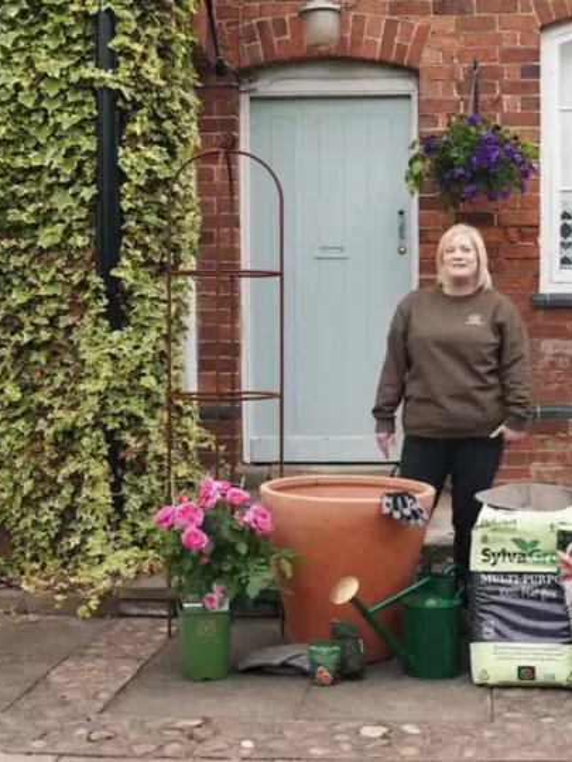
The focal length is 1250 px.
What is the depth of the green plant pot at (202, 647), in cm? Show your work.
Opposite edges: (200, 603), (200, 681)
Real span ≈ 30.9 cm
Apparent span = 681 − 603 = 78 px
Depth = focal length × real span / apparent span = 1250 × 30.9 / 78 = 495.2 cm
